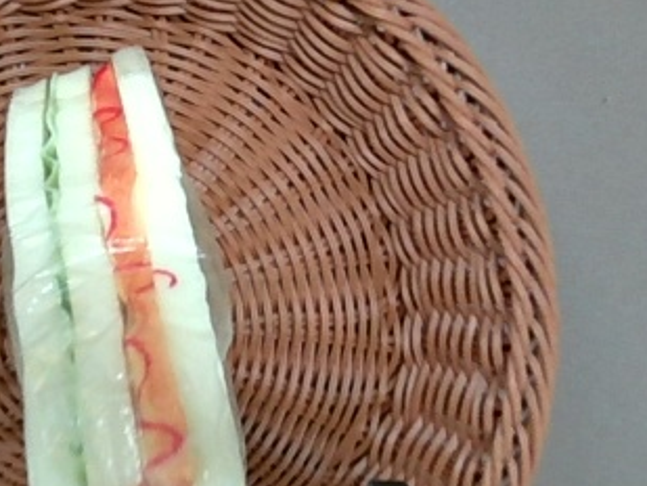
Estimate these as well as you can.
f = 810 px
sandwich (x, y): <116, 317>
